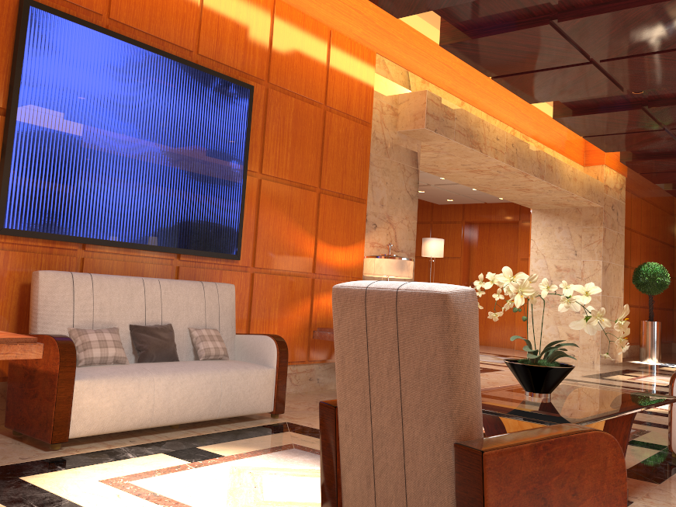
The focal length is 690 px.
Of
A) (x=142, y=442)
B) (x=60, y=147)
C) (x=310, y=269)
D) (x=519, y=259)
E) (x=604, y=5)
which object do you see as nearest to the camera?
(x=142, y=442)

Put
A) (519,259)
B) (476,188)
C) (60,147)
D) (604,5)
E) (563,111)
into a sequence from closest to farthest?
(60,147), (604,5), (563,111), (476,188), (519,259)

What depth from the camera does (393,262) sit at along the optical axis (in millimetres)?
6101

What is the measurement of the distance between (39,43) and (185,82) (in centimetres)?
116

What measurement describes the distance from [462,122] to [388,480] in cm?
653

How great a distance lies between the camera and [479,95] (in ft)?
29.8

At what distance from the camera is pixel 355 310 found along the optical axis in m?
2.08

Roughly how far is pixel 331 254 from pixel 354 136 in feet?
4.05

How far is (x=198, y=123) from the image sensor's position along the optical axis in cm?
518

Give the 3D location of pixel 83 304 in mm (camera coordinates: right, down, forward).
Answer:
(-1556, 313, 4190)

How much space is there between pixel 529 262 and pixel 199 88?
9.17 m

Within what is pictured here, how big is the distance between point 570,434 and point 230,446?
8.50 ft

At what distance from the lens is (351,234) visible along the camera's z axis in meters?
6.84

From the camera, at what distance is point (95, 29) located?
4.45 metres

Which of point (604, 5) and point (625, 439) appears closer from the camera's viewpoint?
point (625, 439)

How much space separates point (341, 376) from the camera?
2156mm

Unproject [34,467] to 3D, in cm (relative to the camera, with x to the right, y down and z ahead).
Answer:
(-145, 102, 331)

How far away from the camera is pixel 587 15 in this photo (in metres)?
5.54

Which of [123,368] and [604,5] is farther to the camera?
[604,5]

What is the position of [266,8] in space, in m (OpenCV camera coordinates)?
(-0.62, -2.11, 5.82)

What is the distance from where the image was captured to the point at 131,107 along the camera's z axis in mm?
4702

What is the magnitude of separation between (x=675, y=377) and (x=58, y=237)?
4.09m

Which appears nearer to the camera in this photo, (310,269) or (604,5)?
(604,5)
